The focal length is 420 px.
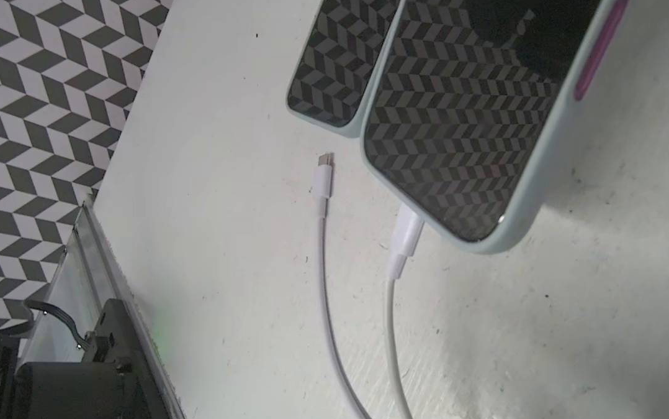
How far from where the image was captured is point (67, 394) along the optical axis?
0.881 feet

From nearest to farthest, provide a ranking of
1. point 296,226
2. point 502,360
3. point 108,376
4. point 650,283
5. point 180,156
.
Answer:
point 650,283
point 502,360
point 296,226
point 108,376
point 180,156

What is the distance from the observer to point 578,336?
5.01 inches

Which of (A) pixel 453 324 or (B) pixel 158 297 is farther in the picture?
(B) pixel 158 297

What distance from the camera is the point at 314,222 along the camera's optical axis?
229 mm

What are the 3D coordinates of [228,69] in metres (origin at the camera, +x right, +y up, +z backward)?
(-0.084, 0.106, -0.345)

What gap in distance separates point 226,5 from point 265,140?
0.162 metres

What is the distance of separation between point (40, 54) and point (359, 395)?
473 mm

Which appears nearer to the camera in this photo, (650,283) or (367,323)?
(650,283)

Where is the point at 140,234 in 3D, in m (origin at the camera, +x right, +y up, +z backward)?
(-0.171, -0.021, -0.390)

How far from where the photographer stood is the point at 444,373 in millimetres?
158

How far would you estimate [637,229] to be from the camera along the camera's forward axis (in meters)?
0.121

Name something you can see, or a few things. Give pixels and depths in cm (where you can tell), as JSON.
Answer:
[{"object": "loose cable", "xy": [325, 179]}, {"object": "charging cable", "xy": [406, 232]}, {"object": "worktop", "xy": [658, 237], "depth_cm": 11.7}]

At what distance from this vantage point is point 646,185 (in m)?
0.121

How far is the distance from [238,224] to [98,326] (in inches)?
7.40

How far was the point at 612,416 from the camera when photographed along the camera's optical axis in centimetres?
11.7

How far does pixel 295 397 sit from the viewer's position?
212 millimetres

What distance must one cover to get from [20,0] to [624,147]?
1.732 feet
